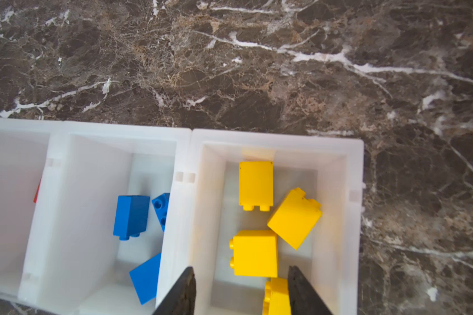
Q1. If the blue lego located at (133, 205)'s image x-coordinate (increasing rightward) were mistakenly reported using the small yellow lego located at (293, 219)'s, would the value be too large or too small?
A1. too large

Q2. If this photo were flipped top-to-bottom, which side of the blue lego located at (133, 205) would the small yellow lego located at (293, 219) be on: right or left?
A2. right

